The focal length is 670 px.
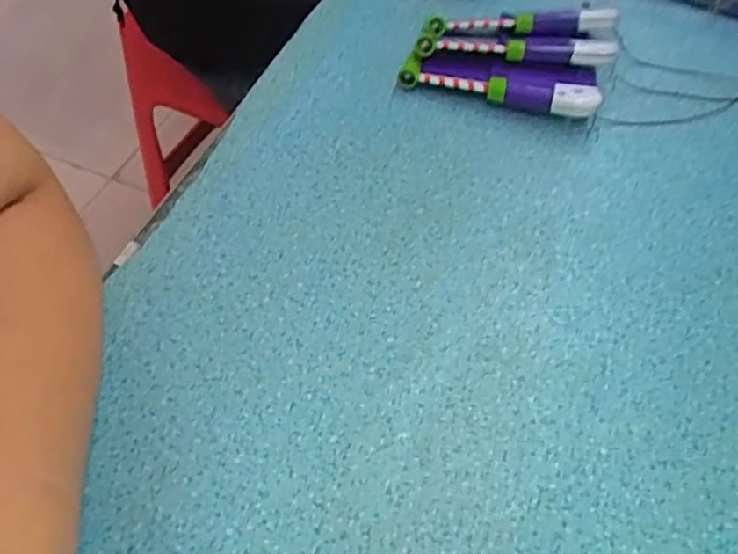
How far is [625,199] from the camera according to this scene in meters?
0.381

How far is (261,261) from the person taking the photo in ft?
1.125

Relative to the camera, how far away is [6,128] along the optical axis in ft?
0.893

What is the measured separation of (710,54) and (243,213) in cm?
38.0

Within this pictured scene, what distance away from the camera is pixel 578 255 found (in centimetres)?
35.3

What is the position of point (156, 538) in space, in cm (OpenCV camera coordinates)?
(-8.3, 10.2, 26.1)

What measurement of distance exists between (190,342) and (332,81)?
209 millimetres

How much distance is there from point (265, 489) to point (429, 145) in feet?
0.743

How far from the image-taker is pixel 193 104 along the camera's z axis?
891mm

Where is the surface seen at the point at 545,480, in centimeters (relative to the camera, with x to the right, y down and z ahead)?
(7.4, 8.5, 27.8)

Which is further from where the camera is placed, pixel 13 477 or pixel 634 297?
pixel 634 297

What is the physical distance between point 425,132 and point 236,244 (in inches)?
5.53

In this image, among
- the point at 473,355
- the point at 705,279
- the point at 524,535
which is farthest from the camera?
the point at 705,279

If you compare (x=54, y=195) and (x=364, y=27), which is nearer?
(x=54, y=195)

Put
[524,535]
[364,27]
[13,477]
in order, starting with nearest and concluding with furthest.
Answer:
[13,477], [524,535], [364,27]

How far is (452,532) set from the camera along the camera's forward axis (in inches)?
10.37

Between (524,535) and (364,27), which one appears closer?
(524,535)

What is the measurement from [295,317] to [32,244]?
0.388ft

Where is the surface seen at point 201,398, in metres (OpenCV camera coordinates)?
(-0.075, 0.054, 0.297)

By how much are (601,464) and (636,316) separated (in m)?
0.084

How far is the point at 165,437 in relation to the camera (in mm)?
285

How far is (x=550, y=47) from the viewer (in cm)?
43.9

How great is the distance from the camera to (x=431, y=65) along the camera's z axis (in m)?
0.422
